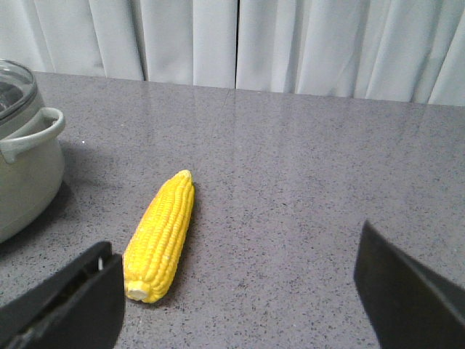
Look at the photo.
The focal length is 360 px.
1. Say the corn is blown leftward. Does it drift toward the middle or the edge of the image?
the edge
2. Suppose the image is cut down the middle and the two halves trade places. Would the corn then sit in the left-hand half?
no
